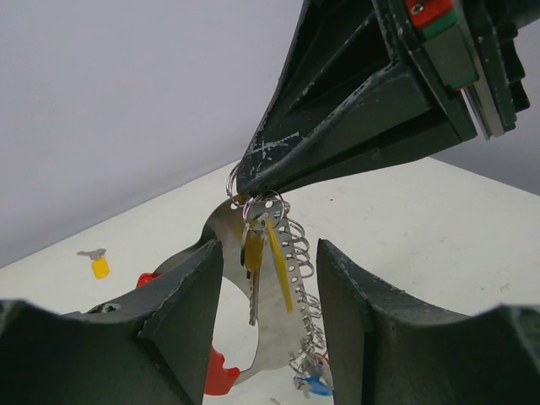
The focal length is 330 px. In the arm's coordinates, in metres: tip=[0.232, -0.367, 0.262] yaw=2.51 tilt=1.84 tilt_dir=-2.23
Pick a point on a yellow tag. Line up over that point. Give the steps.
Yellow tag: at (278, 255)
Where the gripper would land: (270, 245)
Offset right in the picture: about 0.004 m
Offset up in the picture: about -0.006 m
Picture right, in the arm's axes = (cos(yaw), sin(yaw)) = (cos(2.51), sin(2.51)) = (-0.807, 0.590)
Picture up, in the arm's axes = (-sin(yaw), cos(yaw)) = (-0.590, -0.807)
Move = offset right * picture right + offset up * picture up = 0.004 * (-0.807, 0.590) + (-0.006) * (-0.590, -0.807) = (0.000, 0.007) m
Goal = tip + move = (0.232, -0.367) + (0.000, 0.007) = (0.232, -0.360) m
Distance to move = sqrt(0.000^2 + 0.007^2) = 0.007 m
Lined up before the move (within 0.02 m)? 0.007 < 0.02, so yes
